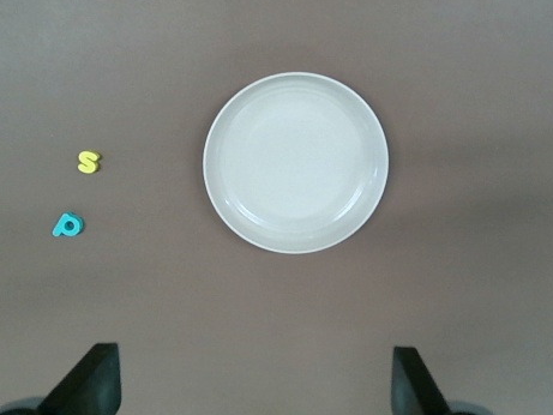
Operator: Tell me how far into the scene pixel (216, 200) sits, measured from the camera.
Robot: around 50.8 centimeters
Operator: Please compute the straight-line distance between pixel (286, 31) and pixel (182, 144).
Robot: around 16.4 centimeters
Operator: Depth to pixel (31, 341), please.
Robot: around 58.3 centimeters
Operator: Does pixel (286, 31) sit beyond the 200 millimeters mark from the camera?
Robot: yes
